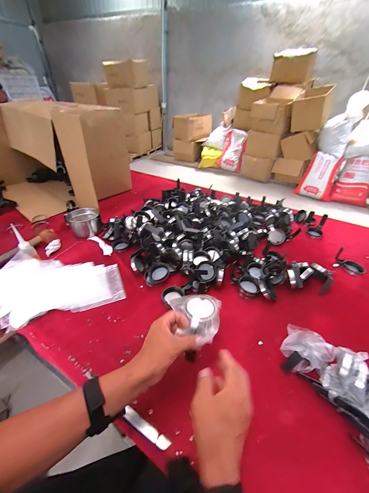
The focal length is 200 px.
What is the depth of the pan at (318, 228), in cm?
100.5
